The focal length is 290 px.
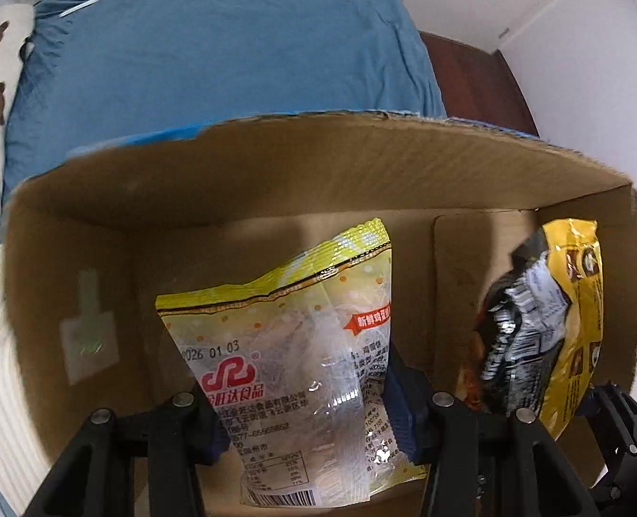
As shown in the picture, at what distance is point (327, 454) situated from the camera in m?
0.088

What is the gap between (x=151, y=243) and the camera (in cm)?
16.4

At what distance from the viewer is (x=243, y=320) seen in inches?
3.17

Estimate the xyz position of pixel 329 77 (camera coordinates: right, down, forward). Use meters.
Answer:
(0.028, -0.423, 0.586)

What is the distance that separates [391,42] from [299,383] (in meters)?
0.861

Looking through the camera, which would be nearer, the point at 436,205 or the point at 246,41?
the point at 436,205

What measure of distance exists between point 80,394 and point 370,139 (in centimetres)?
17.4

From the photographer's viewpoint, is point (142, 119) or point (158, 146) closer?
point (158, 146)

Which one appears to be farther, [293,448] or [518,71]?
[518,71]

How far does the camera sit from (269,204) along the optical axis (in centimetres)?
14.5

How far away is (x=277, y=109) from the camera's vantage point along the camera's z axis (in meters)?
0.560

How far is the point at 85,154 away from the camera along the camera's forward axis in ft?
0.227

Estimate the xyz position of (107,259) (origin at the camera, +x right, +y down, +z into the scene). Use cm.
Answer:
(-12.3, -0.1, 13.8)

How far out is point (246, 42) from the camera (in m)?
0.564

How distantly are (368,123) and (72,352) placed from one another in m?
0.163

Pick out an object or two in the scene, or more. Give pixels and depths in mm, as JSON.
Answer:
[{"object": "open cardboard box", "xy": [309, 148], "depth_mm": 94}, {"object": "dark wooden floor strip", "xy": [475, 77], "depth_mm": 1334}]

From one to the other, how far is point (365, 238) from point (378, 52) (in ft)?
2.493

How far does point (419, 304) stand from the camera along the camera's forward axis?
18.1 centimetres
